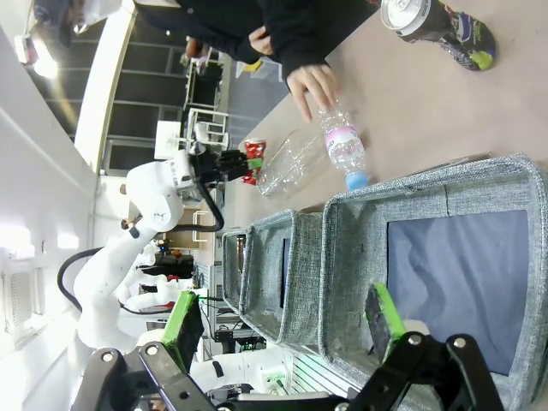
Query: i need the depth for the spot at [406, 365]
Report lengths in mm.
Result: 91mm.
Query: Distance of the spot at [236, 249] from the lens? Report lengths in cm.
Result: 100.7cm or so.
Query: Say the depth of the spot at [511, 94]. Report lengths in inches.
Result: I'd say 9.0in.
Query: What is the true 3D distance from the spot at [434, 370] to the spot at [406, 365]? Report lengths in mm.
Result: ~14mm
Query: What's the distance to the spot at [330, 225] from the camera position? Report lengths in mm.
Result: Maybe 400mm.
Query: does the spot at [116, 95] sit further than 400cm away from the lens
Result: yes
